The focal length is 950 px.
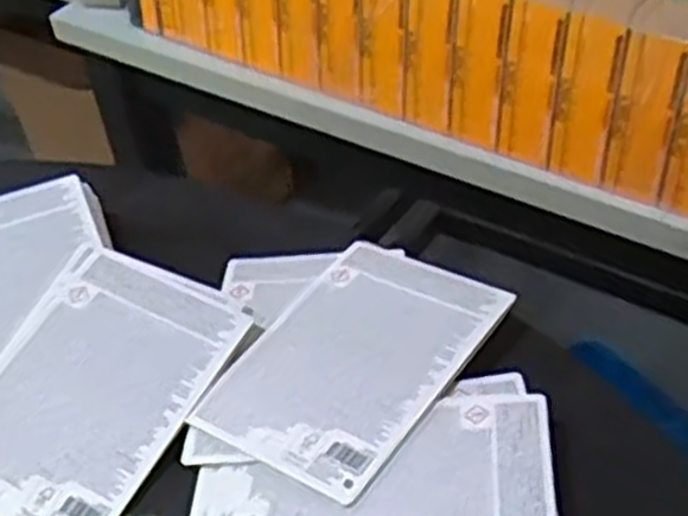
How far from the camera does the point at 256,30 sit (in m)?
0.753

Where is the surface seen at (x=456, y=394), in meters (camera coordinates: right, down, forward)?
(0.060, 0.073, 0.512)

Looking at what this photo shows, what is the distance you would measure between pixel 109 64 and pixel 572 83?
45.7 centimetres

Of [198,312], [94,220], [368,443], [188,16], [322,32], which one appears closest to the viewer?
[368,443]

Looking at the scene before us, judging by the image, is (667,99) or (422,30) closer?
(667,99)

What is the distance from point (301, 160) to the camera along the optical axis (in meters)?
0.824

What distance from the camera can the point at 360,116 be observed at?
721 millimetres

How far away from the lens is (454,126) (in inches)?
26.75

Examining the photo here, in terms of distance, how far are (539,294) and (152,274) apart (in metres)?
0.909

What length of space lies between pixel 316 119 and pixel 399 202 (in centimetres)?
10.6

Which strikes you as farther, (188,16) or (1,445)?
(188,16)

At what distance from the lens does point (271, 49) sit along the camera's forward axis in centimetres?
75.2

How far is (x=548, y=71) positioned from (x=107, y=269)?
305 millimetres

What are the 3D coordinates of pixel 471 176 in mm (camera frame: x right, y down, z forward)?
(90, -58, 680)

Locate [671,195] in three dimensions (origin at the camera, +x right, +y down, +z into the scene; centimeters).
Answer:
(20.8, -4.0, 60.9)

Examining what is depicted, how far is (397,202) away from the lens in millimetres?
799

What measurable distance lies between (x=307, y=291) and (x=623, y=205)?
215mm

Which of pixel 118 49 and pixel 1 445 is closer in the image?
pixel 1 445

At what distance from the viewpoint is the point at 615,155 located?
2.030 ft

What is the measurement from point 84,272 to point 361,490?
8.97 inches

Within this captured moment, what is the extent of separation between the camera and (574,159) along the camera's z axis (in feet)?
2.094

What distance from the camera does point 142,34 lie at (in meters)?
0.839

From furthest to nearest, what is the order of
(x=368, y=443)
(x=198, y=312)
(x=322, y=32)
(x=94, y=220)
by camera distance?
(x=322, y=32), (x=94, y=220), (x=198, y=312), (x=368, y=443)
